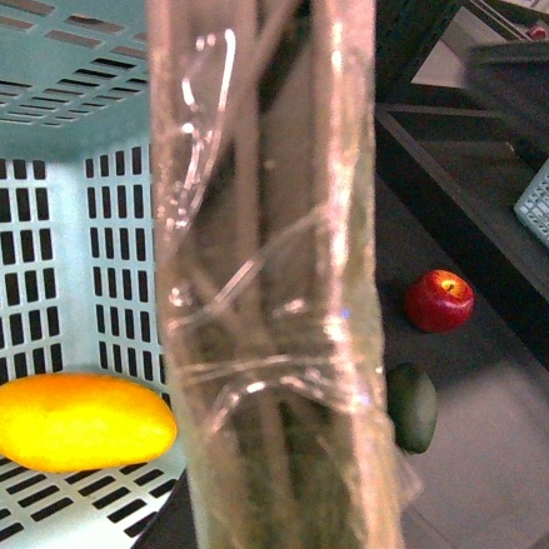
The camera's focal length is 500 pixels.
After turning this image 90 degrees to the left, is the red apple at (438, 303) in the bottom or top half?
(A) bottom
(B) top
B
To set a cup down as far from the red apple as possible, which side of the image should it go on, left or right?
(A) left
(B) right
A
